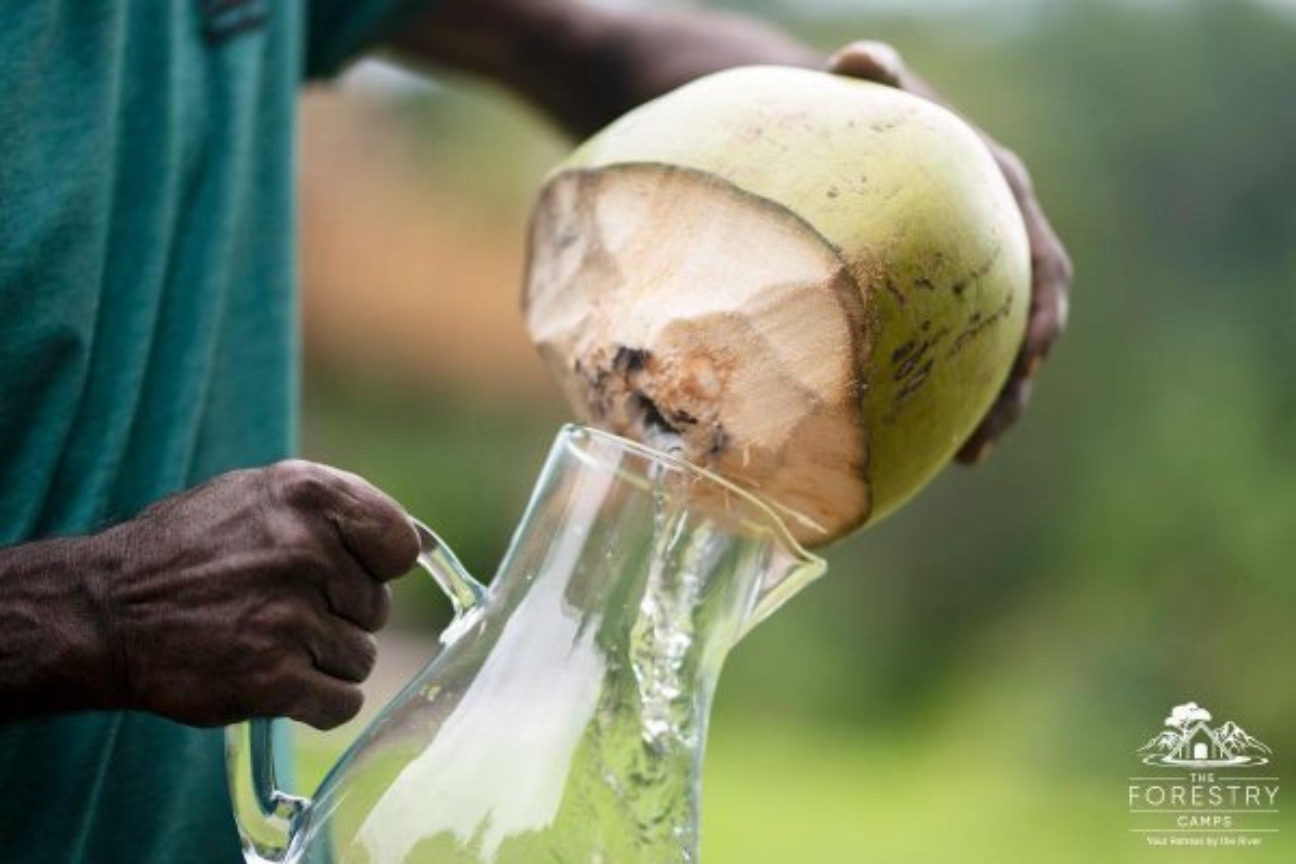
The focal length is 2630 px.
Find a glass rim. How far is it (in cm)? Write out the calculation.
Position in the image: (705, 476)
Endpoints: (564, 424), (824, 562)
Apparent size = sqrt((824 - 564)**2 + (562 - 424)**2) = 294 px
True size ~ 11.0 cm
Distance = focal length * true size / apparent size = 2630 * 11.0 / 294 = 98.4 cm
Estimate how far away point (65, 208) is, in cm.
110.4
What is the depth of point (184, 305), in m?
1.18
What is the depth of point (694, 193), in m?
1.04
